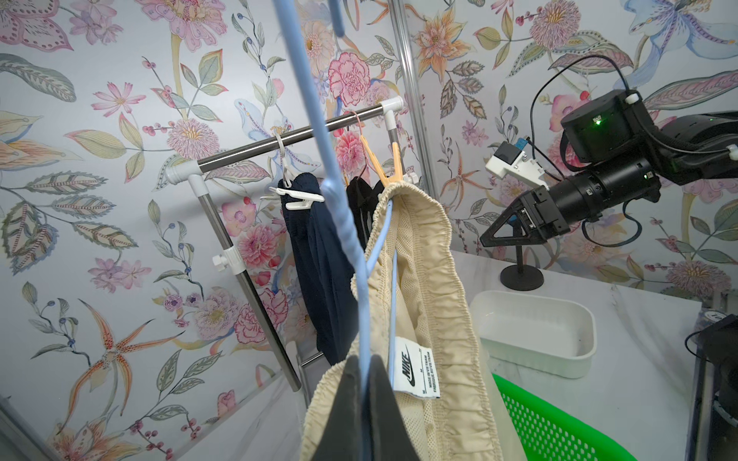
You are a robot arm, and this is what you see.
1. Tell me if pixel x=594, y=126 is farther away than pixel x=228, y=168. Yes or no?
No.
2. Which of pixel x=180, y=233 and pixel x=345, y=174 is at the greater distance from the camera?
Pixel x=345, y=174.
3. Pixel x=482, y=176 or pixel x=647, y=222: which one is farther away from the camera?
Pixel x=482, y=176.
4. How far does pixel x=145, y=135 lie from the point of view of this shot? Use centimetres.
55 centimeters.
